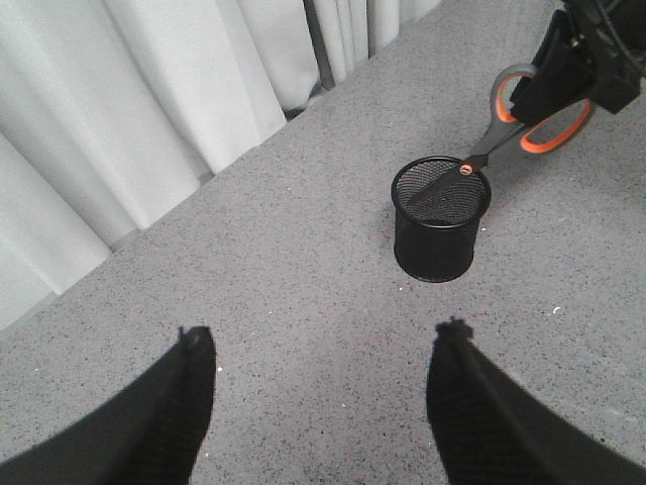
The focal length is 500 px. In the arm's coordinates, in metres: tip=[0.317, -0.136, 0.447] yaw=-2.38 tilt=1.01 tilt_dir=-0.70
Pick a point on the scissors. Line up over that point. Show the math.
Scissors: at (503, 128)
Going straight down, the gripper lands: below the picture
Offset right in the picture ≈ 0.121 m
Offset up in the picture ≈ 0.263 m
Picture right, in the arm's axes = (cos(yaw), sin(yaw)) = (cos(-2.38), sin(-2.38)) = (-0.724, -0.690)
Picture up, in the arm's axes = (-sin(yaw), cos(yaw)) = (0.690, -0.724)
Move = offset right · picture right + offset up · picture up = 0.121 · (-0.724, -0.690) + 0.263 · (0.690, -0.724) = (0.094, -0.274) m
New position = tip + move = (0.317, -0.136) + (0.094, -0.274) = (0.411, -0.410) m
Length of the move = √(0.094² + (-0.274)²) = 0.290 m
Lined up already (within 0.02 m)? 0.290 ≥ 0.02, so no
